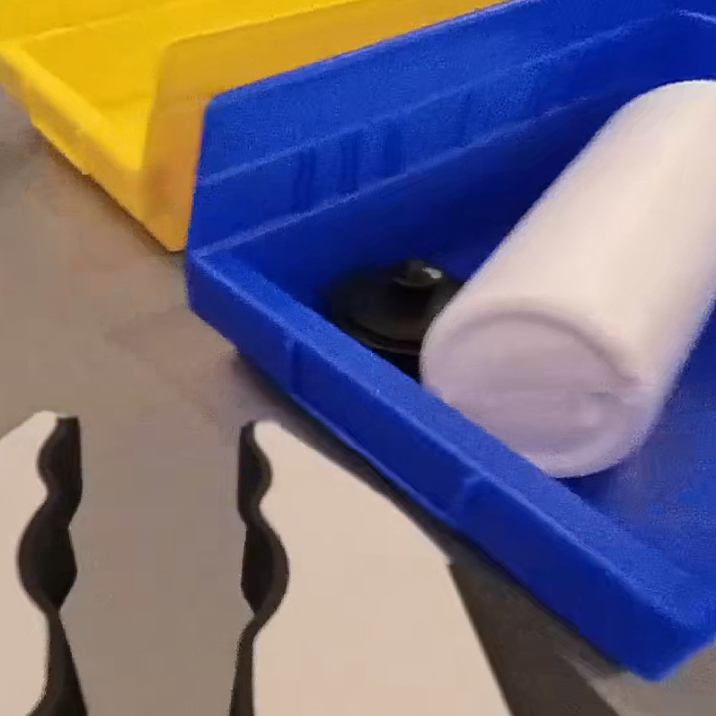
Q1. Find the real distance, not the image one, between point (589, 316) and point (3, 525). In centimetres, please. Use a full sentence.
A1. In the real scene, point (589, 316) and point (3, 525) are separated by 19.1 centimetres, point to point.

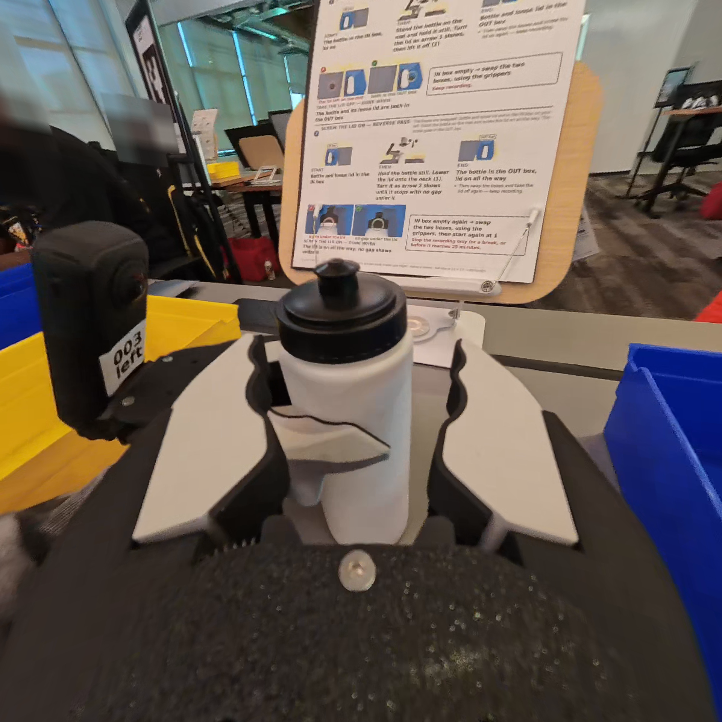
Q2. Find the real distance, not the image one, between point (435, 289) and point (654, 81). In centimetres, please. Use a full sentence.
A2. In the real scene, point (435, 289) and point (654, 81) are separated by 691.0 centimetres, point to point.

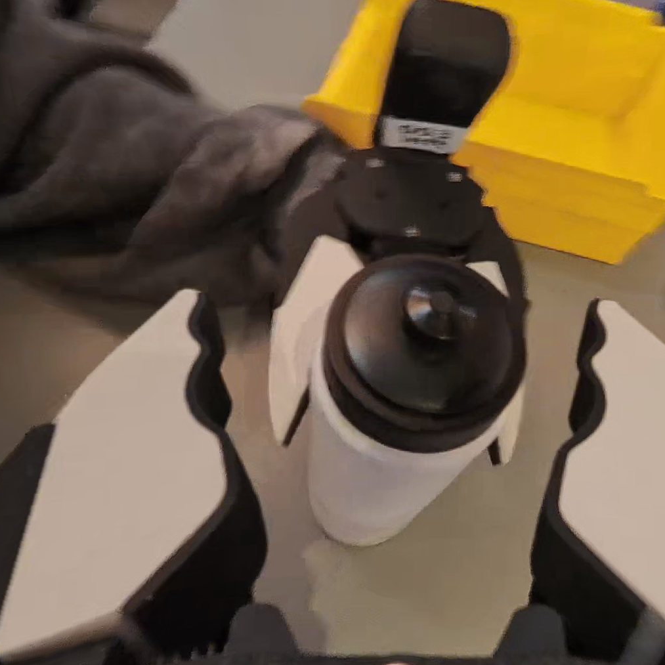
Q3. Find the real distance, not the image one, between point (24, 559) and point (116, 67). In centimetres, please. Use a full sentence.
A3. In the real scene, point (24, 559) and point (116, 67) are separated by 40.8 centimetres, point to point.

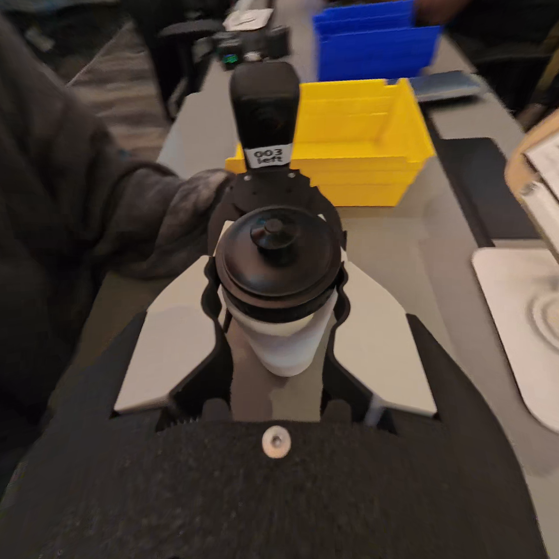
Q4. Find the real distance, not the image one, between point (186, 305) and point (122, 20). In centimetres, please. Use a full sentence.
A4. In the real scene, point (186, 305) and point (122, 20) are separated by 519.7 centimetres, point to point.

